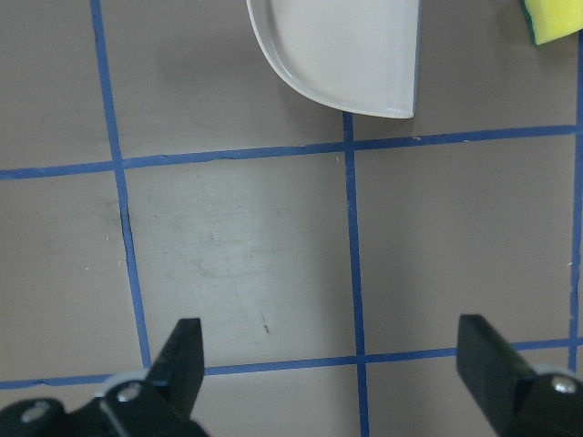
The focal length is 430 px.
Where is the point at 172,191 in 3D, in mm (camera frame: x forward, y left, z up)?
(444, 132, 27)

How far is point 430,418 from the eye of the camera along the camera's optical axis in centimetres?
49.1

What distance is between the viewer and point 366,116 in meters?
0.434

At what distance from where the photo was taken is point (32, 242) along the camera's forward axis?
1.484ft

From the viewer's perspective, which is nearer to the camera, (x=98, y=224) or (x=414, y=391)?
(x=98, y=224)

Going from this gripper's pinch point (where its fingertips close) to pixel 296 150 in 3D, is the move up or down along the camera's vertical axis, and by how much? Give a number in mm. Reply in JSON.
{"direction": "up", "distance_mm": 107}

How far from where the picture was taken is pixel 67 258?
17.93 inches

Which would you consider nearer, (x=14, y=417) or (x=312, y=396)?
(x=14, y=417)

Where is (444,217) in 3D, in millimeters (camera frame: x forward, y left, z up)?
(452, -154, 0)

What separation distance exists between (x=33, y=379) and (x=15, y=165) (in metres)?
0.241

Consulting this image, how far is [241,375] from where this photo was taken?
480 mm

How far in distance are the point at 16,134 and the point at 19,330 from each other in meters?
0.214

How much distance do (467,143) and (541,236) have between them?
13.1 centimetres

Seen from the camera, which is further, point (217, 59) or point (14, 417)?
point (217, 59)

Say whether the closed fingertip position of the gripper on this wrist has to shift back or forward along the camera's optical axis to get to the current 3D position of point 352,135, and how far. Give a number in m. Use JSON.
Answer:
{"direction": "forward", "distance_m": 0.278}

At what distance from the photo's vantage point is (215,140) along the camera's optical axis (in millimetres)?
436

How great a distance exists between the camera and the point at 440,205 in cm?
45.0

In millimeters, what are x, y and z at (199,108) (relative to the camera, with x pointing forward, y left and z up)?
(430, 101, 110)

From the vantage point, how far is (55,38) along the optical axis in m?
0.418

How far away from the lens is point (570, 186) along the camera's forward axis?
448 mm

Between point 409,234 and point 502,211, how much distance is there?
0.101 m

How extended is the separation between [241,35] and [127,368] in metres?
0.380

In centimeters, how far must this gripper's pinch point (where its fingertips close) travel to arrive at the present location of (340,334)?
32.9

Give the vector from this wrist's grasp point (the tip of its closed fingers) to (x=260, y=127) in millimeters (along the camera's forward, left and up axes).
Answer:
(275, 51, 130)

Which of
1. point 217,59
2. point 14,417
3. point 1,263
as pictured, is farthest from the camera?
point 1,263

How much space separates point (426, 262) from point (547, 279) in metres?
0.134

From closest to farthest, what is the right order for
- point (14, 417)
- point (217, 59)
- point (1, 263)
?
point (14, 417) < point (217, 59) < point (1, 263)
